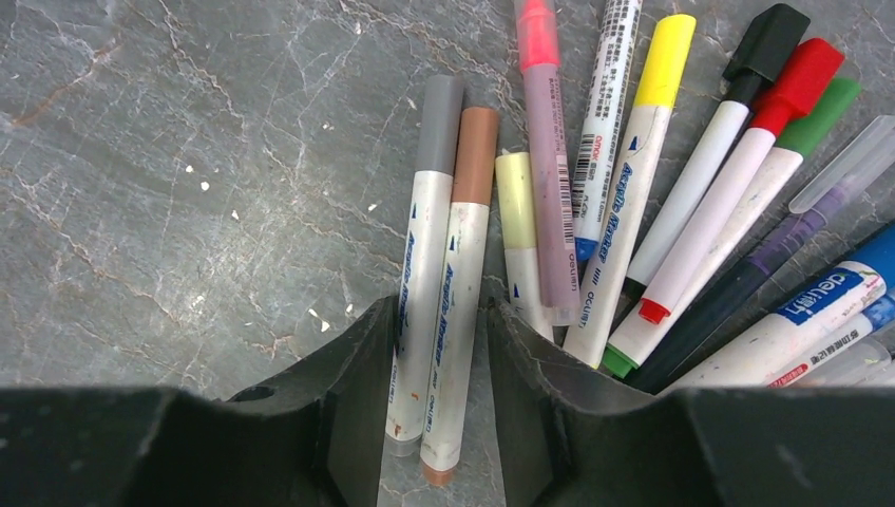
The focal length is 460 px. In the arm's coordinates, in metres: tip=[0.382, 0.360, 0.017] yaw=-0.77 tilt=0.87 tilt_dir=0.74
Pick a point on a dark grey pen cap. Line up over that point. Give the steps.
Dark grey pen cap: pixel (439, 131)
Where the gripper would land: (440, 306)
Gap right in the picture ≈ -0.001 m
Gap up in the picture ≈ 0.055 m
Picture right, in the arm's axes = (cos(yaw), sin(yaw)) = (cos(-0.77), sin(-0.77)) = (0.718, -0.696)
Picture up, in the arm's axes = (-sin(yaw), cos(yaw)) = (0.696, 0.718)
Move = gap right × picture right + gap up × picture up = -0.001 × (0.718, -0.696) + 0.055 × (0.696, 0.718) = (0.038, 0.040) m
Goal = tip + move = (0.382, 0.360) + (0.038, 0.040) = (0.420, 0.400) m
Distance to move = √(0.038² + 0.040²) = 0.055 m
Lined up before the move (within 0.02 m)? 0.055 ≥ 0.02, so no
